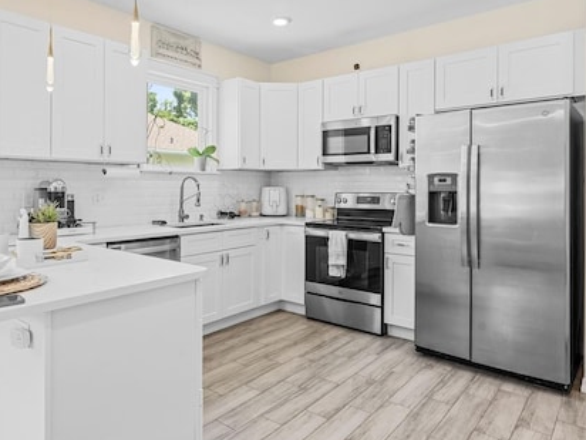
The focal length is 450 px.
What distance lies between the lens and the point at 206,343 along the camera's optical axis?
3.58 m

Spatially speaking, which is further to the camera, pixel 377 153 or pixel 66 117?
pixel 377 153

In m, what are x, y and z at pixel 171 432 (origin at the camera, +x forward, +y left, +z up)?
(1.68, 0.46, -0.80)

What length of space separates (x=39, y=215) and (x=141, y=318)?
3.00ft

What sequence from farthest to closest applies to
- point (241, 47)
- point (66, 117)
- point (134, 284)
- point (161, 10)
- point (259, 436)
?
1. point (241, 47)
2. point (161, 10)
3. point (66, 117)
4. point (259, 436)
5. point (134, 284)

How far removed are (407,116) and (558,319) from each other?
2014 millimetres

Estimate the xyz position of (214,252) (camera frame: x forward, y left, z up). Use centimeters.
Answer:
(377, 68, -28)

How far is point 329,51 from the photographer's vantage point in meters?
4.93

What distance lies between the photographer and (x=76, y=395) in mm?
1359

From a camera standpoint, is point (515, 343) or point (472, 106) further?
point (472, 106)

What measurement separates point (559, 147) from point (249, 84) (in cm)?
283

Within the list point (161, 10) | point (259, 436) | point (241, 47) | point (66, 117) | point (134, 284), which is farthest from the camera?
point (241, 47)

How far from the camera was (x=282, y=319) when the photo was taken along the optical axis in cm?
431

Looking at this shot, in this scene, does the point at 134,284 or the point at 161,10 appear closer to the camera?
the point at 134,284

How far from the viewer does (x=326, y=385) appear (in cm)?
291

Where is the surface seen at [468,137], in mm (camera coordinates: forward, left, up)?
(3183, -1175, 561)

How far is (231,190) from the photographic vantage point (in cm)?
483

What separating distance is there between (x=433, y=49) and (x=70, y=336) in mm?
4004

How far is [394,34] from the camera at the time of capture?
176 inches

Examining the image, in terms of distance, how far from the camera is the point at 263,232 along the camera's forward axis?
4332 mm

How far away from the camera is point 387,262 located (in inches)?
151

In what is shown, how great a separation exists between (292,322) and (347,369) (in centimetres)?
112

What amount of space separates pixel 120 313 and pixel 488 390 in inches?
95.7
